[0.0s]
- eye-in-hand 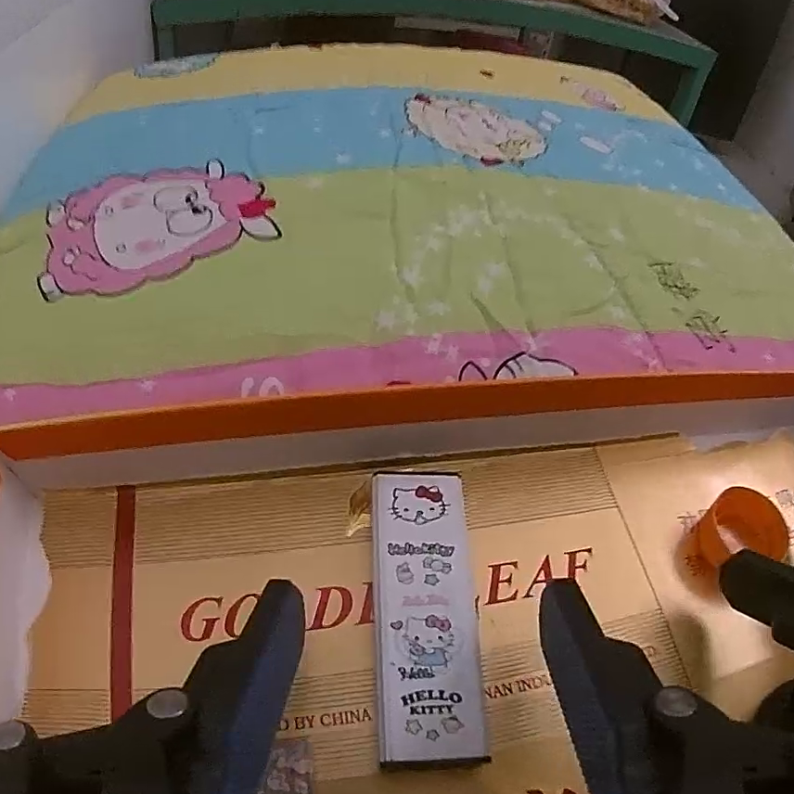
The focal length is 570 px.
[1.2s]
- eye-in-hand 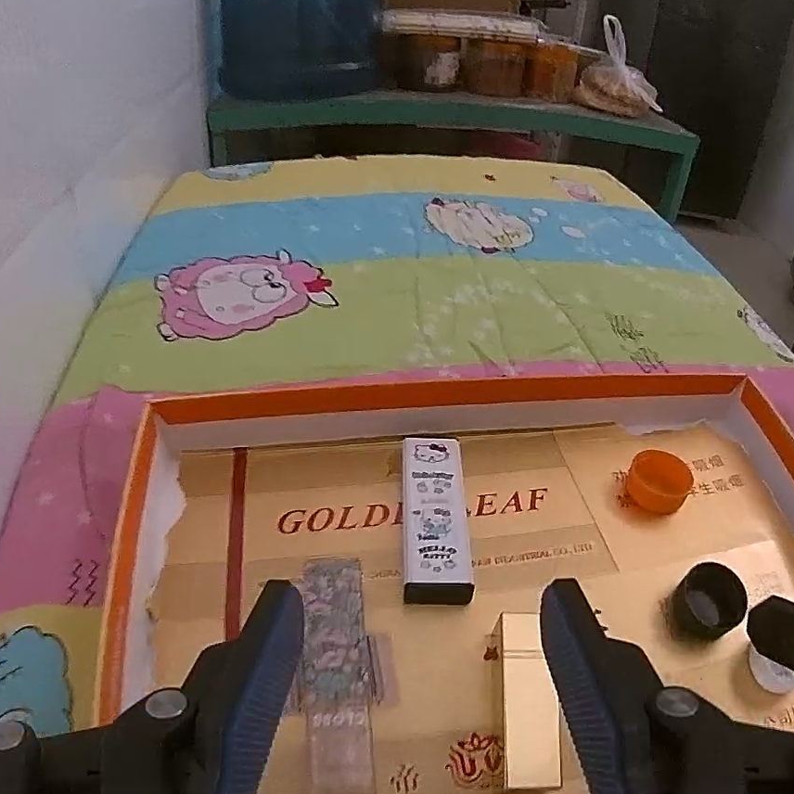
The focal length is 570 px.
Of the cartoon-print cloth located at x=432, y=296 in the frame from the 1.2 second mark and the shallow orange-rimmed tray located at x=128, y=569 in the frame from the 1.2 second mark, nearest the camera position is the shallow orange-rimmed tray.
